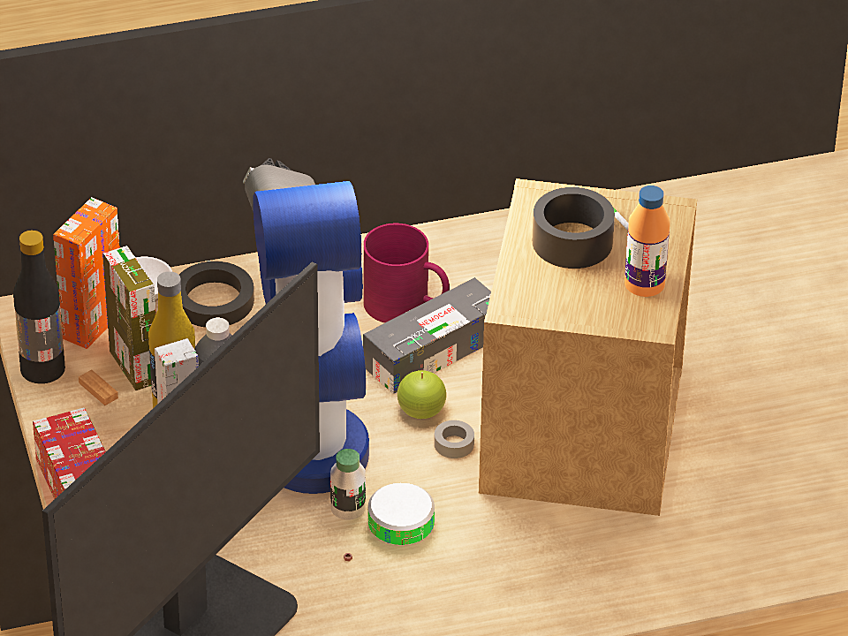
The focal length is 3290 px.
Prompt: What depth would a depth sensor at the camera report for the bottle seen at (347, 486)? Use a full sentence.
Response: The bottle seen at (347, 486) has a depth from the camera of 4.16 m.

Prompt: What depth would a depth sensor at the camera report for the mug seen at (397, 270)? Use a full sentence.
Response: The mug seen at (397, 270) has a depth from the camera of 4.42 m.

Prompt: What depth would a depth sensor at the camera report for the block seen at (98, 387)? Use a full sentence.
Response: The block seen at (98, 387) has a depth from the camera of 4.37 m.

Prompt: What depth would a depth sensor at the camera report for the spot at (433, 308)? Use a full sentence.
Response: The spot at (433, 308) has a depth from the camera of 4.42 m.

Prompt: What depth would a depth sensor at the camera report for the spot at (331, 487)? Use a full sentence.
Response: The spot at (331, 487) has a depth from the camera of 4.18 m.

Prompt: What depth would a depth sensor at the camera report for the spot at (87, 388)? Use a full sentence.
Response: The spot at (87, 388) has a depth from the camera of 4.38 m.

